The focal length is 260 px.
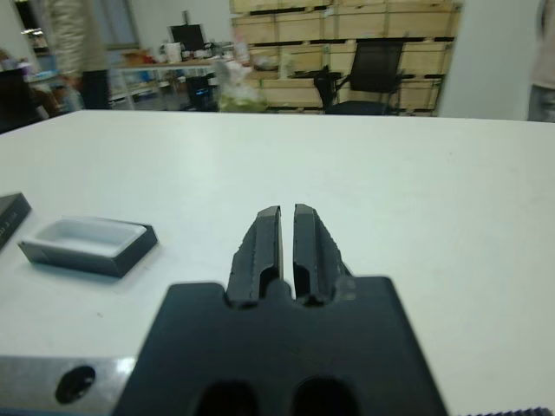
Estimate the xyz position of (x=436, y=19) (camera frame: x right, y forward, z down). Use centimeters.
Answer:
(123.4, 207.1, -167.0)

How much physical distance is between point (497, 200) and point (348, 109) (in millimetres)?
2057

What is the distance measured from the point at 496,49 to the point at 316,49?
5.284 feet

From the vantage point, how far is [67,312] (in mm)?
180

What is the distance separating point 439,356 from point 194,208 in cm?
26.1

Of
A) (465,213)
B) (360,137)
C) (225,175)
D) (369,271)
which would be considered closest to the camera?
(369,271)

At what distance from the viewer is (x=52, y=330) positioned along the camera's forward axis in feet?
0.546

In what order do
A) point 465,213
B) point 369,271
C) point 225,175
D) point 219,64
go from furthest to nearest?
1. point 219,64
2. point 225,175
3. point 465,213
4. point 369,271

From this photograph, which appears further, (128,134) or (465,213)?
(128,134)

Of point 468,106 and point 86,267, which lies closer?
point 86,267

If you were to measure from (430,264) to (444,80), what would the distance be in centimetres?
271.0

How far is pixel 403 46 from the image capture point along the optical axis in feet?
6.695

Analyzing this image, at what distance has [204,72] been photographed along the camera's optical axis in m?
3.682

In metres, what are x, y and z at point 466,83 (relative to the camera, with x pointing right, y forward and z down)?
(1.491, 2.100, -1.148)

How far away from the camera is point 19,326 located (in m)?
0.169

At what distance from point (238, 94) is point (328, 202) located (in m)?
2.634

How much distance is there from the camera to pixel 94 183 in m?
0.365

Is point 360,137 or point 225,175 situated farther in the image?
point 360,137

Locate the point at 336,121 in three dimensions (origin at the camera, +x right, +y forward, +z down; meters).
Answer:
(0.118, 0.600, -0.235)

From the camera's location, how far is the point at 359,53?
7.442 feet

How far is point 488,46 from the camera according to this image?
191.0cm

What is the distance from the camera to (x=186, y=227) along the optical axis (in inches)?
10.40

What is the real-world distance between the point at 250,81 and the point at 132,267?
3.153 m
